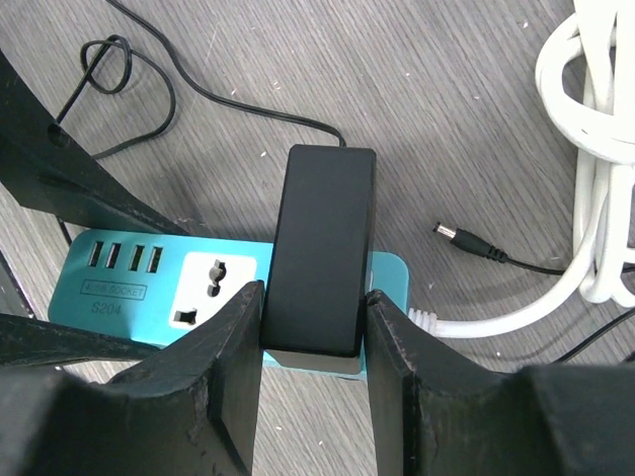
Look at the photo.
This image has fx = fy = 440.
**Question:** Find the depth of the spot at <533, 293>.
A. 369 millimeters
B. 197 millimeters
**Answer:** B

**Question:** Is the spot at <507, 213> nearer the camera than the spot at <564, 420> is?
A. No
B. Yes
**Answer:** A

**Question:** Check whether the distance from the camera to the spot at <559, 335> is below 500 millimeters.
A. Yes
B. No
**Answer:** A

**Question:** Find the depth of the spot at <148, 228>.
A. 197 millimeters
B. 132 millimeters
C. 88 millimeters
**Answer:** A

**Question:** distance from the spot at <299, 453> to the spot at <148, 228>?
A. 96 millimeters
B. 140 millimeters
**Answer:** B

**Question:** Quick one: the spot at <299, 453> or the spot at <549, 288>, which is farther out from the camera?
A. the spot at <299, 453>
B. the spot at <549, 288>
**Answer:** A

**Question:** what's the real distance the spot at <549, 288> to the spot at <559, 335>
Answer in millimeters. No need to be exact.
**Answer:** 23 millimeters

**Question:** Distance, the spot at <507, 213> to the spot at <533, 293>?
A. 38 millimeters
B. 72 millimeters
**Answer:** A

